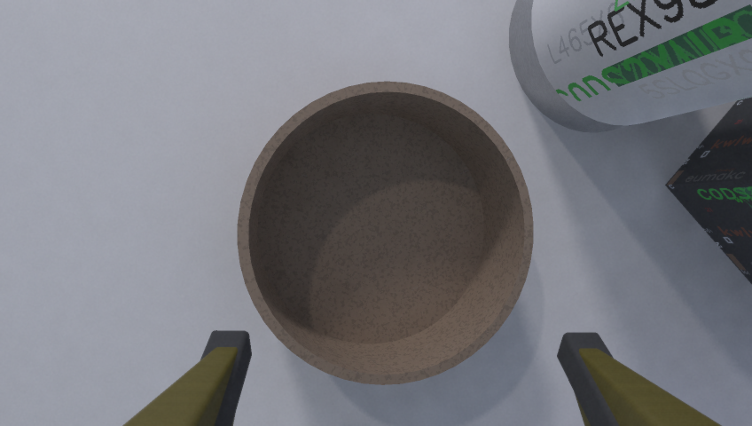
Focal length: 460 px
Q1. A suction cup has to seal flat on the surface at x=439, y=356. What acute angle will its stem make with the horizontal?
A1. 0°

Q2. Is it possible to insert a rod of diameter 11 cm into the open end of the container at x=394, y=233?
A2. Nope

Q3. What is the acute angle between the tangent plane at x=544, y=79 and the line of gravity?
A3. 1°

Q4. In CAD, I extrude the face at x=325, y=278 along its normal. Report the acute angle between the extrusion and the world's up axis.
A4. 0°

